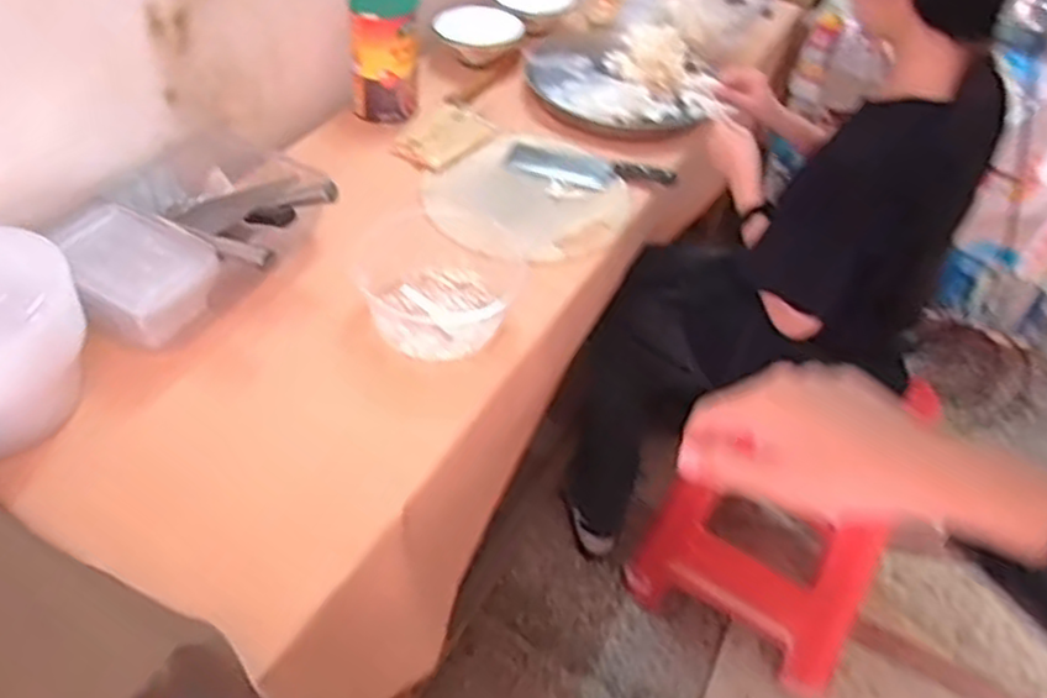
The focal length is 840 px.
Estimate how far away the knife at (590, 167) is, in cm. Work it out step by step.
Opposite edges: (507, 152), (673, 184)
Real size across the line of sight: about 29.5 cm
Size in the image = sqrt((673 - 507)^2 + (184 - 152)^2) = 169 px
Depth = focal length * real size / size in the image = 840 * 29.5 / 169 = 146.6 cm
